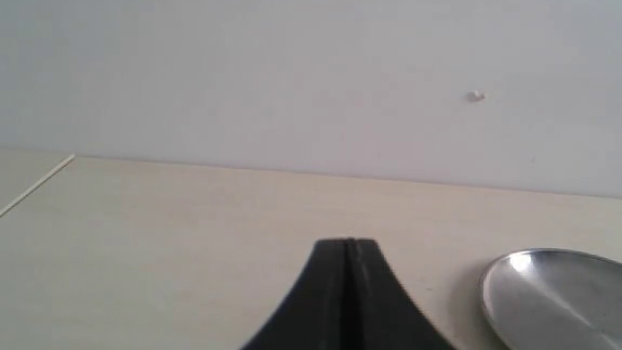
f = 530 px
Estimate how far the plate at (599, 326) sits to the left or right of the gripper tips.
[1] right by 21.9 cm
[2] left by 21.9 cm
1
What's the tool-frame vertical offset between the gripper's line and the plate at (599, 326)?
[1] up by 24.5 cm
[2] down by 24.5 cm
2
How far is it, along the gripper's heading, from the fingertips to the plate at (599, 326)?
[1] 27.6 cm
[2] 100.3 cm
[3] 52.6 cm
1
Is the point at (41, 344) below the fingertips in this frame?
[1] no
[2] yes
2
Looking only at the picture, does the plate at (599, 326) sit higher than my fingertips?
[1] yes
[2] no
2
